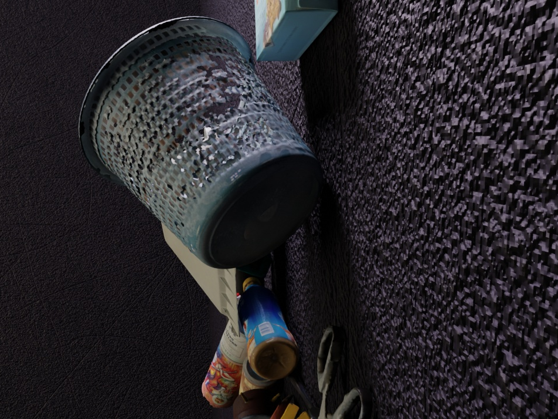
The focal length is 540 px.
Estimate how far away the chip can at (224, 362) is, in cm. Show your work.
Opposite edges: (237, 315), (207, 401)
Physical span across the view ≈ 15.2 cm
Span in pixels = √((237 − 207)² + (401 − 315)²) = 91 px
Distance from the camera = focal length × physical span ÷ span in pixels = 540 × 15.2 ÷ 91 = 90.2 cm
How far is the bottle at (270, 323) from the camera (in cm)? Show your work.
Opposite edges: (248, 278), (281, 378)
Physical span across the view ≈ 15.2 cm
Span in pixels = √((281 − 248)² + (378 − 278)²) = 105 px
Distance from the camera = focal length × physical span ÷ span in pixels = 540 × 15.2 ÷ 105 = 78.2 cm
